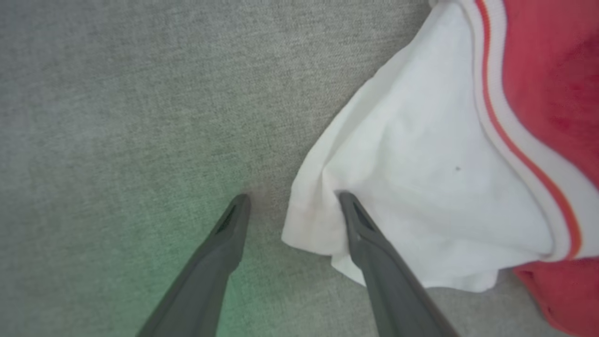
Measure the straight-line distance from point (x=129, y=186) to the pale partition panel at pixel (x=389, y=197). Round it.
Pale partition panel not visible
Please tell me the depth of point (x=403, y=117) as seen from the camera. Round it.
11 cm
